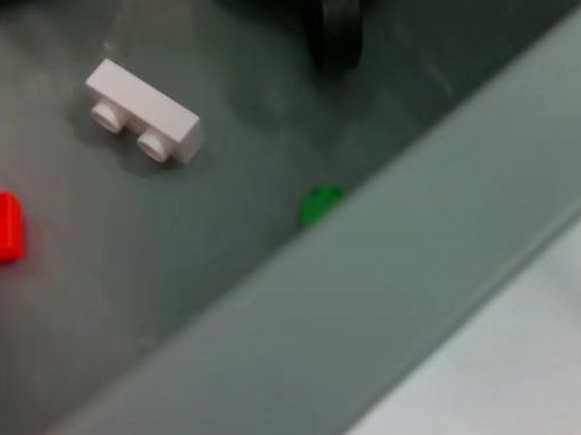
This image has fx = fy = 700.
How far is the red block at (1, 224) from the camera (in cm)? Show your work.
True size ≈ 2.1 cm
Edge pixels: (1, 191), (1, 264)
Size in the image = 264 - 191 = 73 px
Depth = focal length * true size / size in the image = 700 * 2.1 / 73 = 20.1 cm
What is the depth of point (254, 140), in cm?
21.9
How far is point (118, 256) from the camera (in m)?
0.203
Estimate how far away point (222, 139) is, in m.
0.218
